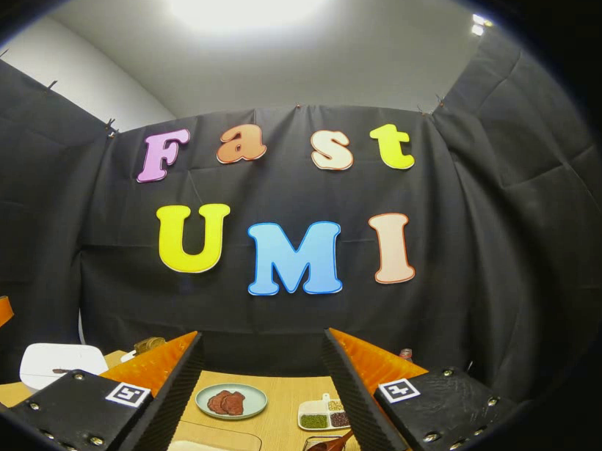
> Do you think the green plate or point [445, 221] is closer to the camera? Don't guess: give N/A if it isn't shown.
The green plate
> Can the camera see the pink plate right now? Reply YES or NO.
NO
